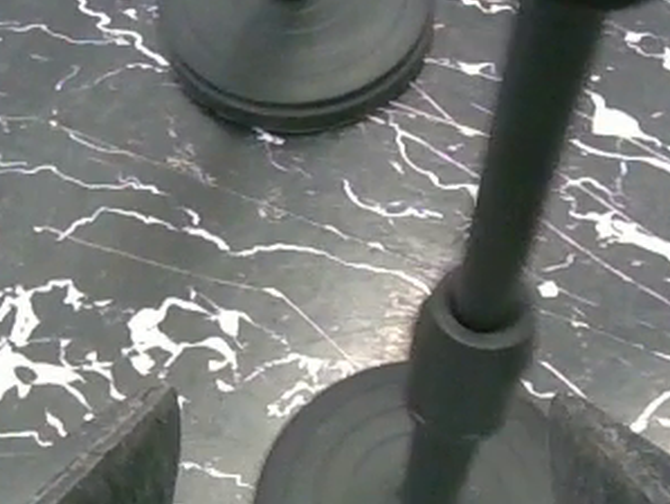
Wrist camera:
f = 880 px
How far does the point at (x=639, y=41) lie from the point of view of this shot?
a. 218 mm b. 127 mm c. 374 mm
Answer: c
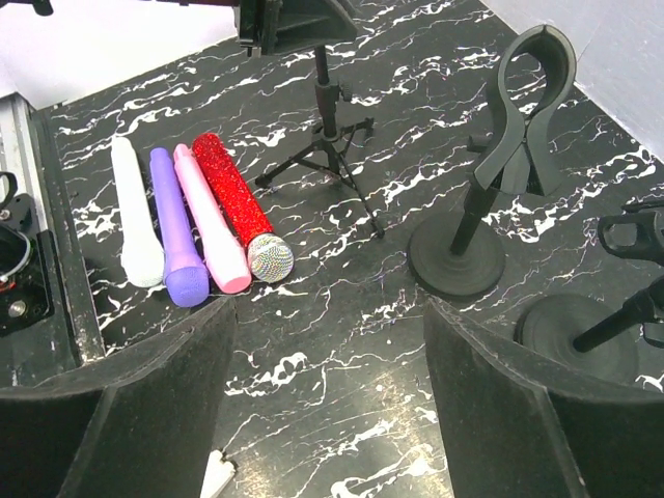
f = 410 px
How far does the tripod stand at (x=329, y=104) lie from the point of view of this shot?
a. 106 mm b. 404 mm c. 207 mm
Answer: b
